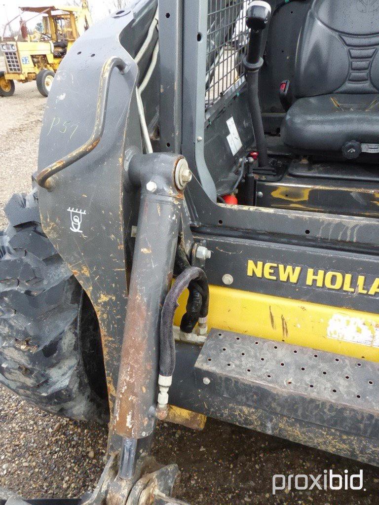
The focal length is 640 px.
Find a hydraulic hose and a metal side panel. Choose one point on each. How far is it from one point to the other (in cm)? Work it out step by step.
Hydraulic hose: at (170, 313), depth ≈ 127.9 cm
Metal side panel: at (91, 175), depth ≈ 130.7 cm
Difference across the image ≈ 32.1 cm
Depth difference = 130.7 - 127.9 = 2.8 cm
Straight-line distance = √(difference across the image² + depth difference²) = √(32.1² + 2.8²) = 32.2 cm
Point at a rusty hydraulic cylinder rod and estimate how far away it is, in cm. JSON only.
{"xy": [148, 288], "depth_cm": 128.6}
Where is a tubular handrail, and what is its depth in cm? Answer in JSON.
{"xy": [97, 127], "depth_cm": 122.1}
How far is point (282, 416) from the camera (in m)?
1.426
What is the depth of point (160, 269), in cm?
129.3
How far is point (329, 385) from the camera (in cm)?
140.5
